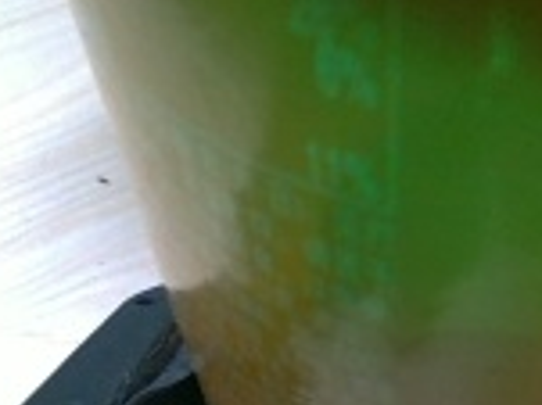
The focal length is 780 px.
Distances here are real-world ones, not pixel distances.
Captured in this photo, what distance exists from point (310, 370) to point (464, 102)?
25mm

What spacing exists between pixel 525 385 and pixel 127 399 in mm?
41

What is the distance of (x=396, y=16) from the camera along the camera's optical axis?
36mm

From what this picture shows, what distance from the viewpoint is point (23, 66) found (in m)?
0.324

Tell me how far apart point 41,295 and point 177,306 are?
18.3cm

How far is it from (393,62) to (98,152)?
10.03 inches

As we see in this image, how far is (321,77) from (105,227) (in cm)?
22.6

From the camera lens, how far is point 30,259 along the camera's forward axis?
9.88 inches

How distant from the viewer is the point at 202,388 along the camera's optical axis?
77 millimetres

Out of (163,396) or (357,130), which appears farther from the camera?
(163,396)

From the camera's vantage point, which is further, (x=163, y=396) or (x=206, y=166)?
(x=163, y=396)

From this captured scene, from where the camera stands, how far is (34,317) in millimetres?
235

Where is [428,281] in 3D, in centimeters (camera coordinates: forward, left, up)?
(4.3, -0.9, -0.4)

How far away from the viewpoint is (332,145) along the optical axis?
0.136ft

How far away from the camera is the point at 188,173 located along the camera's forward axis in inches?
2.03

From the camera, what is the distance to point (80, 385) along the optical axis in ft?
0.253

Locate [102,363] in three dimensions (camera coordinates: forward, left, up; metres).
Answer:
(0.081, 0.016, -0.016)

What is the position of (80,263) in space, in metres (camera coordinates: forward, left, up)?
(0.248, 0.056, -0.019)

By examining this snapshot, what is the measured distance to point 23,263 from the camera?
0.250 meters

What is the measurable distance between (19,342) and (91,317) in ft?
0.065
